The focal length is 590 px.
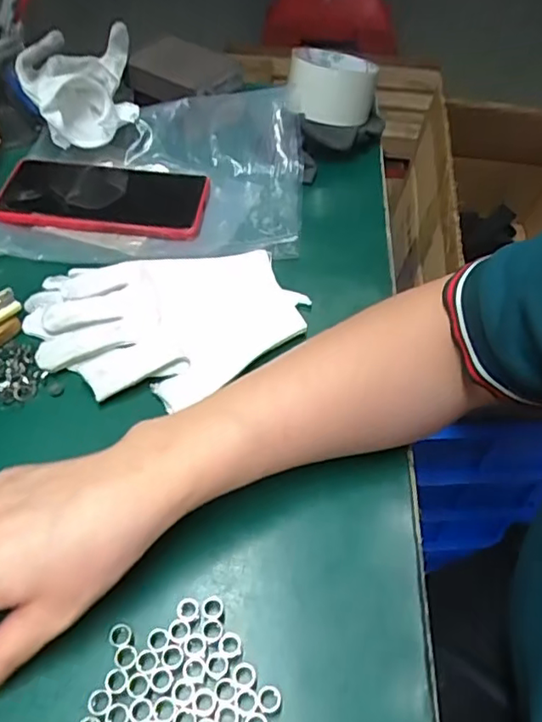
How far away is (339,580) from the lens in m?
0.298

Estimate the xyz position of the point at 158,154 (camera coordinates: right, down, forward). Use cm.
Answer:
(-9.9, -18.2, 52.0)

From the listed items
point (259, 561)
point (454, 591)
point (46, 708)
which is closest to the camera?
point (46, 708)

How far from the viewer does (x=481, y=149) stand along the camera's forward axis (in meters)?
0.735

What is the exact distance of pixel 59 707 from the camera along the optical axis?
254 millimetres

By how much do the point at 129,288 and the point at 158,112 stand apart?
207 mm

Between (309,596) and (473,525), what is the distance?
592mm

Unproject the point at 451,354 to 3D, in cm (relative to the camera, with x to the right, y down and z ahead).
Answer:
(9.6, -0.3, 31.0)

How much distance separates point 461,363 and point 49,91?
0.386 m

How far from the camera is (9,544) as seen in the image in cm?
24.2

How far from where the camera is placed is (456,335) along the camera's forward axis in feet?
1.015

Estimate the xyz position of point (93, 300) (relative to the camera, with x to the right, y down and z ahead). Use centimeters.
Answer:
(-12.1, -4.1, 40.0)

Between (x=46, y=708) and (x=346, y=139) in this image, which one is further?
(x=346, y=139)

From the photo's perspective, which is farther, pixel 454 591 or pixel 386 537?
pixel 454 591

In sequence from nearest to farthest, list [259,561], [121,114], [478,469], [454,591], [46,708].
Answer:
[46,708] < [259,561] < [454,591] < [121,114] < [478,469]

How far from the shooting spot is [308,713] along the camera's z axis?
0.255m

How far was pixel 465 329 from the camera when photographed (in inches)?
11.96

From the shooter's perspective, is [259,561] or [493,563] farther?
[493,563]

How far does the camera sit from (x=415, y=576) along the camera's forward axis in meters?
0.298

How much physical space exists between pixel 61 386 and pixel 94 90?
271mm

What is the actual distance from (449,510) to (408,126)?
1.502 metres

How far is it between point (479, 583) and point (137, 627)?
0.784 ft

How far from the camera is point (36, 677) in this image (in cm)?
26.3
